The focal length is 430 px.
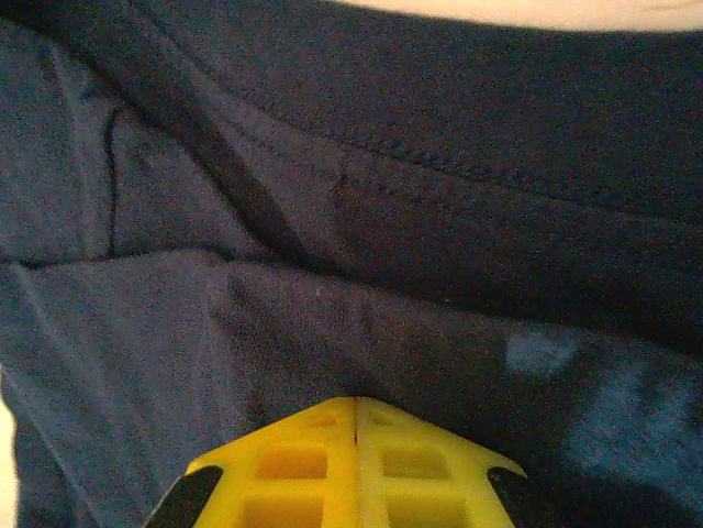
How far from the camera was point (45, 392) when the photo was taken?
0.190 metres

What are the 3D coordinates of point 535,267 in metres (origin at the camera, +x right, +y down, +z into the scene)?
(0.033, 0.001, 0.077)

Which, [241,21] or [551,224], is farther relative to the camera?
[241,21]

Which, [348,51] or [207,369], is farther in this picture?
[207,369]

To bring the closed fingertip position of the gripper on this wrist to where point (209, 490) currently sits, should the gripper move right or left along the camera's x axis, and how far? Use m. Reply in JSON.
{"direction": "left", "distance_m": 0.020}

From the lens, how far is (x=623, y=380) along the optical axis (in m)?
0.067

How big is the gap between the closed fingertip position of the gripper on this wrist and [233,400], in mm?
34

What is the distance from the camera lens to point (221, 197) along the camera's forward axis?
118 mm

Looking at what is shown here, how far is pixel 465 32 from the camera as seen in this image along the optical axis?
2.94 inches

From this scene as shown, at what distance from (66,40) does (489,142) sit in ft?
0.506

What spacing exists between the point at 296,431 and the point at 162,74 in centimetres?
10.9

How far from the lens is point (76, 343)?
0.172 m

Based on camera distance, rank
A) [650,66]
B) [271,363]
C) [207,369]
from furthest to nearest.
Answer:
[207,369]
[271,363]
[650,66]

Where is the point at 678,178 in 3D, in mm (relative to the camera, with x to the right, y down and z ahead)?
(49, -13, 64)

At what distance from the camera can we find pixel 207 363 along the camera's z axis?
0.128m

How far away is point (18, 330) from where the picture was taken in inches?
7.55

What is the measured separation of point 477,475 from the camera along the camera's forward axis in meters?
0.062

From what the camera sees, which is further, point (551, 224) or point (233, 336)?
point (233, 336)

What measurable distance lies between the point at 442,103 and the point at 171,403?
12.6 cm

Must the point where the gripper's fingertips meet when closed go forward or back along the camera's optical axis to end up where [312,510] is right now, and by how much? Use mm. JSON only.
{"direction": "back", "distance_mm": 35}

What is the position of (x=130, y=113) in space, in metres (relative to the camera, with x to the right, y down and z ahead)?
(-0.070, -0.048, 0.137)

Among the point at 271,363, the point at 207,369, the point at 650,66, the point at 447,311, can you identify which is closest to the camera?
the point at 650,66

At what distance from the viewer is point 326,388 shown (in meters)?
0.099

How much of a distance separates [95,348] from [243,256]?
0.304ft

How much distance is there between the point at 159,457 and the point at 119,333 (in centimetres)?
4.7

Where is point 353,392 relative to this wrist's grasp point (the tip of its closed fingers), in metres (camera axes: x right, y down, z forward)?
(-0.001, -0.006, 0.001)
